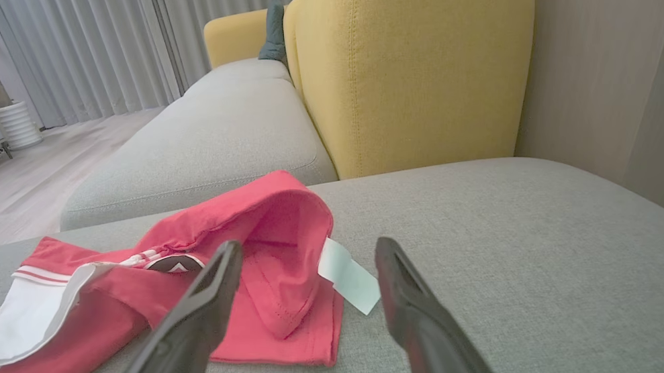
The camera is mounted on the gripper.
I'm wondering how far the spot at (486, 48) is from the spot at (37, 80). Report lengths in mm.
I'd say 4330 millimeters.
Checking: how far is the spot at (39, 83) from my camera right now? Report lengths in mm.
I'd estimate 3240 millimeters.
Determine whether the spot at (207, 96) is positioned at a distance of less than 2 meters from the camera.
Yes
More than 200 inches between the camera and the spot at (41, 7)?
No
